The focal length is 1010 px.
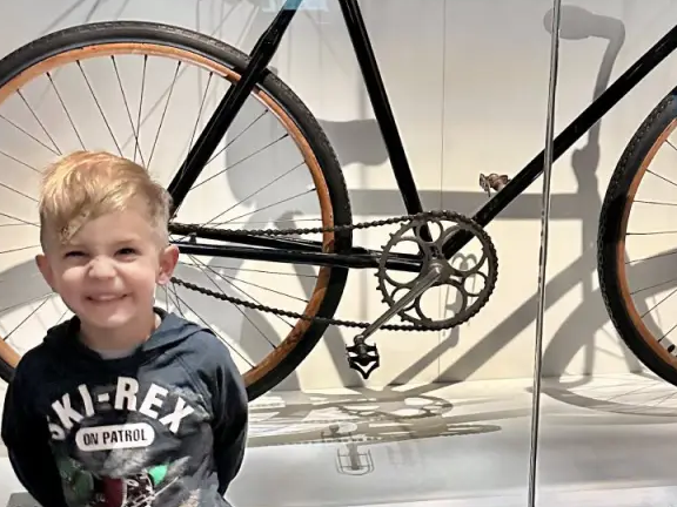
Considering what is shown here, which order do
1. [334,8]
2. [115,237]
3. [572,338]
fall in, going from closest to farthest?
[115,237], [334,8], [572,338]

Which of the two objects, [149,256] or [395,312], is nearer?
[149,256]

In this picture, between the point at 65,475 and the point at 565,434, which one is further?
the point at 565,434

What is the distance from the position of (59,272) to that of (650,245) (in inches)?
59.9

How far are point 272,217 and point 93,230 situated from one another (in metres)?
0.99

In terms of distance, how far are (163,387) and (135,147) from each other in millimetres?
948

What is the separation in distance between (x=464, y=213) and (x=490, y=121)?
0.66 feet

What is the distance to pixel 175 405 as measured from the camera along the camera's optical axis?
119 cm

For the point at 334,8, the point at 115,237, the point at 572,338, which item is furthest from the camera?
the point at 572,338

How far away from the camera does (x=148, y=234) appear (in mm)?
1141

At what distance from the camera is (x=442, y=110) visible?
6.83 ft

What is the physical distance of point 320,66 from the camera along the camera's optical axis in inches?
79.8

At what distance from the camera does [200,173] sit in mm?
1987

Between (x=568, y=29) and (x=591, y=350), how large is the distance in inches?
29.6

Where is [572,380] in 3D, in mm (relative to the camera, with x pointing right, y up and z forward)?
(543, -295, 2325)

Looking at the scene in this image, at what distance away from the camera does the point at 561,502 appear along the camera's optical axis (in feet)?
6.24

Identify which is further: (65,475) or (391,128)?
(391,128)

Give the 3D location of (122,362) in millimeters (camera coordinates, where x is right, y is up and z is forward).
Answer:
(-248, -125, 1178)

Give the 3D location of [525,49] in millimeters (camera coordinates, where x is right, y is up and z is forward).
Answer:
(386, 420, 2038)

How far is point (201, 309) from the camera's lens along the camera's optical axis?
216cm

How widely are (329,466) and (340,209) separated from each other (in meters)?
0.51

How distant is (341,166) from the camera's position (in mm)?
2112

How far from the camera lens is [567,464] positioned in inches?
79.4
